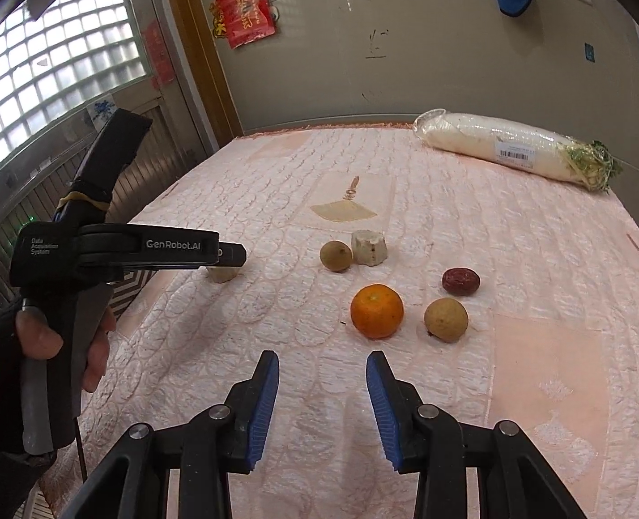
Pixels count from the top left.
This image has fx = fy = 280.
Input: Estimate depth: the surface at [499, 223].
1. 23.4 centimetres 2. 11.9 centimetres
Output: 1
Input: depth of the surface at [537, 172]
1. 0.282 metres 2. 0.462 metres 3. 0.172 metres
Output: 1
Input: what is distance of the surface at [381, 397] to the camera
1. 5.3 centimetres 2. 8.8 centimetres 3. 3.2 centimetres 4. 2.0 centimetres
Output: 2
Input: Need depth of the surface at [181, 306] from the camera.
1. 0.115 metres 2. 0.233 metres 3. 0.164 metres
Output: 2
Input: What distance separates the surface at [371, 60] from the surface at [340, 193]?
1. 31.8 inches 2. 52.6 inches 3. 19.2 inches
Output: 3
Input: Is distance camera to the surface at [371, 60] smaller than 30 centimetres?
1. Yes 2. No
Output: 2
